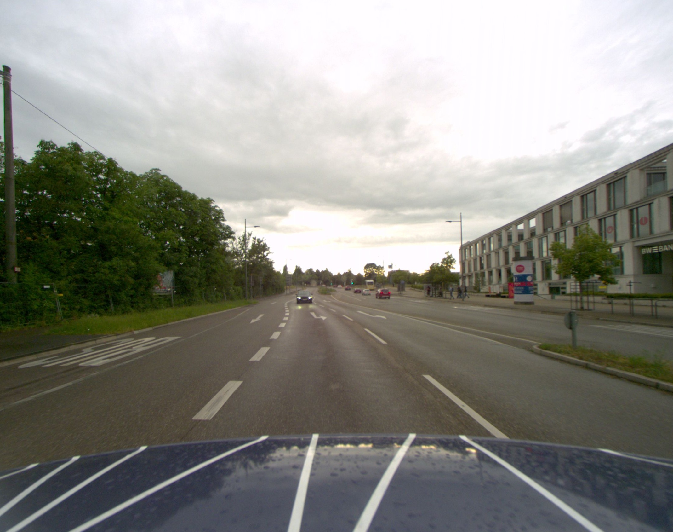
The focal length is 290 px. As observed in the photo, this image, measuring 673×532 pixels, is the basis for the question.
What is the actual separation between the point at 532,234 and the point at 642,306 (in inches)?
1498

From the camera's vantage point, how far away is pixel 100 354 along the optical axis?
780 cm

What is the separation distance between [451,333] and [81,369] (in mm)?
11029

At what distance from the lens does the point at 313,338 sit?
30.9 ft

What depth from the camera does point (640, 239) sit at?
33.9 meters

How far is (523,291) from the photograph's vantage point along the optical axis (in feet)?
83.8

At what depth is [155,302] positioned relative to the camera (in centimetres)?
2057

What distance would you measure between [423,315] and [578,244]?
10.5 meters

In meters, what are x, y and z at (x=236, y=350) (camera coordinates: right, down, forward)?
(-2.91, 2.45, 7.89)

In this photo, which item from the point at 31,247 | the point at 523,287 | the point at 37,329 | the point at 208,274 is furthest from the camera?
the point at 208,274

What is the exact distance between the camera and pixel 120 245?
1795 cm

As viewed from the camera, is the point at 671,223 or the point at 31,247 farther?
the point at 671,223

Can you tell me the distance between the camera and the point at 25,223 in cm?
1570

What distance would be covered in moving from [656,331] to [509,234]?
63.7 m

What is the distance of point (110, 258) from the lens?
17872mm

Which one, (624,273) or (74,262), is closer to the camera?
(74,262)

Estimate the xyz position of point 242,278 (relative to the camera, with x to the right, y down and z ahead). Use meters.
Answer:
(-15.80, 2.18, 46.55)

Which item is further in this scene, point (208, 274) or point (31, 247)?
point (208, 274)

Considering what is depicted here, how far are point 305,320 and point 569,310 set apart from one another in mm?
17225

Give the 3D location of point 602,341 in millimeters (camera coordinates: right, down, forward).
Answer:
(8606, 2512, 9860)

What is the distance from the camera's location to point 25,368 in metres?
6.50

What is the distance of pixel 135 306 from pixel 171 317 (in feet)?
19.3

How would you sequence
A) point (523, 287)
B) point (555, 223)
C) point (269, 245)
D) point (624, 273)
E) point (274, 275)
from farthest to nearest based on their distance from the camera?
1. point (274, 275)
2. point (269, 245)
3. point (555, 223)
4. point (624, 273)
5. point (523, 287)
